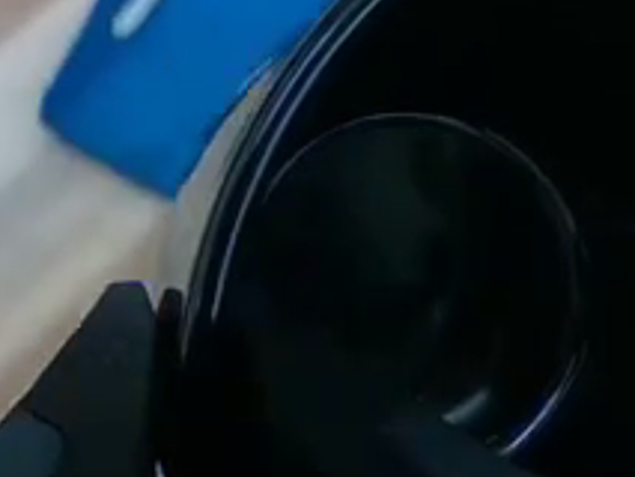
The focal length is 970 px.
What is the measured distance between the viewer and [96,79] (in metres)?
0.390

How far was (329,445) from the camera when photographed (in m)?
0.071

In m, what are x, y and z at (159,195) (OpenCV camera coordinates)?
(-0.067, -0.018, 0.406)

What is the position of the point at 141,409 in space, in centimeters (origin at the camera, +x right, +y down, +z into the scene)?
(-1.4, 1.3, 7.4)

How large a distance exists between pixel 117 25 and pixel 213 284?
0.322 metres

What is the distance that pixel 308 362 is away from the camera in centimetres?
8.7

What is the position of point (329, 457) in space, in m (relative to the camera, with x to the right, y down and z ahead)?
(0.000, 0.015, 0.069)

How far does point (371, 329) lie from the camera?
0.593ft

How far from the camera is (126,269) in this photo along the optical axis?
399 millimetres

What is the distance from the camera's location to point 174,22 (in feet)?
1.317

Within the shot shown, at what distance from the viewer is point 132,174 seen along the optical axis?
397 mm

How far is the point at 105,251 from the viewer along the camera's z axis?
15.61 inches

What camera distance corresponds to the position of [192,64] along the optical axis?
1.314 feet
